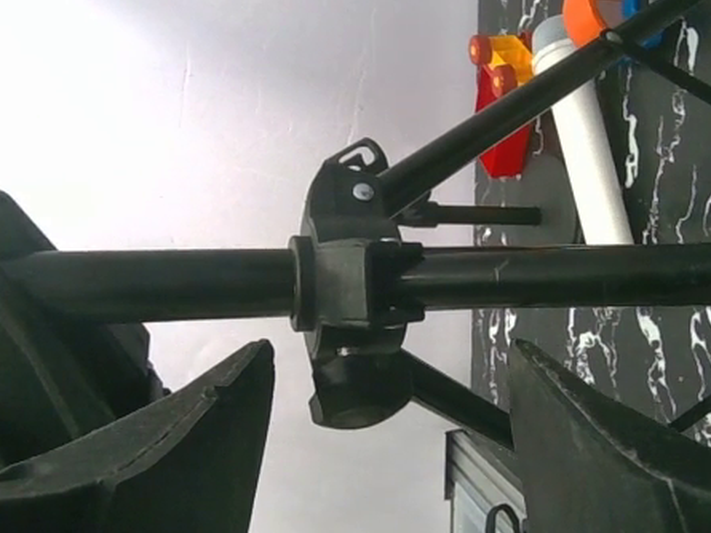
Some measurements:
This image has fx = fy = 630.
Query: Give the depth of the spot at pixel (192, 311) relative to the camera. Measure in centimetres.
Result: 16.1 cm
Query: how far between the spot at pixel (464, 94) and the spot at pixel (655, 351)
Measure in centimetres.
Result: 44.8 cm
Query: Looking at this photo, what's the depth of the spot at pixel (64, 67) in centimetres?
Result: 67.8 cm
